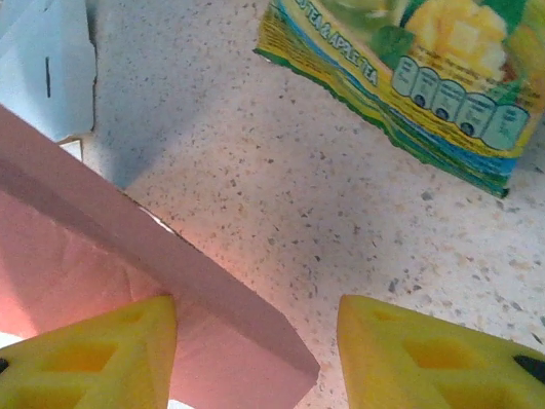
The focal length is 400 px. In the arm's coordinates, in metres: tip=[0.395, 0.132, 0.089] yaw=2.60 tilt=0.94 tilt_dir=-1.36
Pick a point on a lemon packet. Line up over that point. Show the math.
Lemon packet: at (423, 29)
Where the gripper would land: (399, 283)
Gap right in the image: about 0.029 m
Gap up in the image: about 0.077 m
Image right, in the arm's axes = (cos(yaw), sin(yaw)) = (cos(2.60), sin(2.60)) = (-0.857, 0.516)
Image up, in the arm's axes = (-sin(yaw), cos(yaw)) = (-0.516, -0.857)
Move = gap right * image right + gap up * image up = 0.029 * (-0.857, 0.516) + 0.077 * (-0.516, -0.857) = (-0.065, -0.051) m
New position = tip + move = (0.395, 0.132) + (-0.065, -0.051) = (0.330, 0.081) m
Length of the move = sqrt((-0.065)^2 + (-0.051)^2) = 0.083 m
Lined up to begin with (within 0.02 m)? 0.083 >= 0.02, so no
